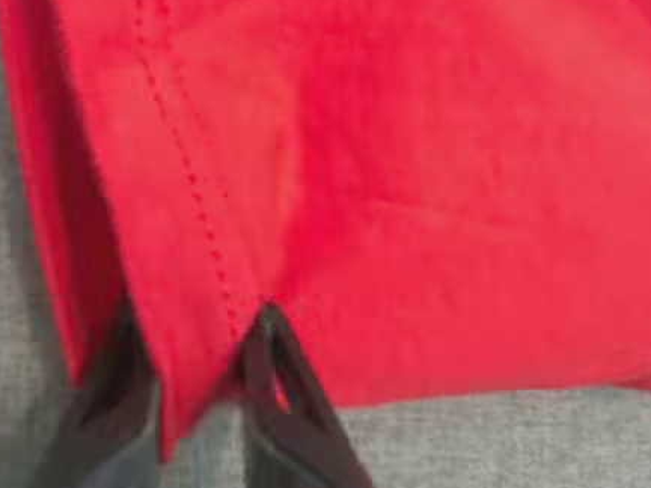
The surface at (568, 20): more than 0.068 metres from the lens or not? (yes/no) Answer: yes
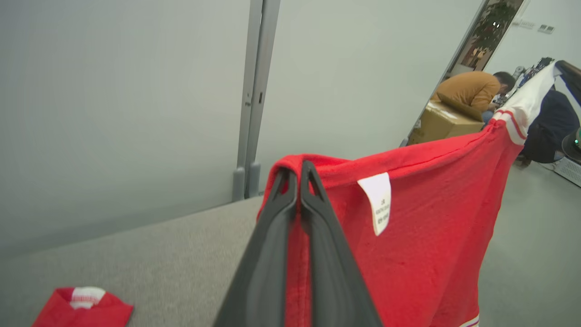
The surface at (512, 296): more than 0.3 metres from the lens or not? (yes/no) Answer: yes
